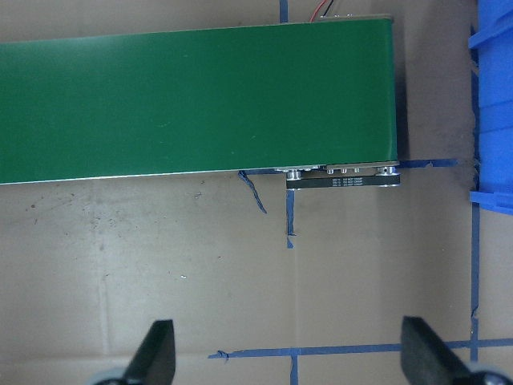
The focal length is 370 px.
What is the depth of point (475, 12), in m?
0.46
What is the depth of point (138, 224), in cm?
47.8
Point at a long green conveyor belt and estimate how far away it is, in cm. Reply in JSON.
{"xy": [285, 95], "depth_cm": 39.8}
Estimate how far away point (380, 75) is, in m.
0.40
